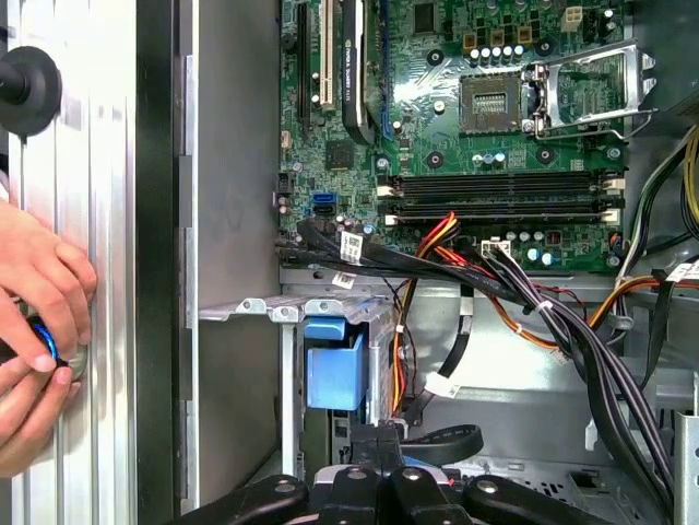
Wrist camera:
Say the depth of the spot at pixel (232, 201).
about 268 mm

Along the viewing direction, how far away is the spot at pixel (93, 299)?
about 399 mm

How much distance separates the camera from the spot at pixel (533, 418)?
about 317 mm

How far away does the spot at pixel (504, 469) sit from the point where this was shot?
about 315 mm

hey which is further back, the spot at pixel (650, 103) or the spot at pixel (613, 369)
the spot at pixel (650, 103)

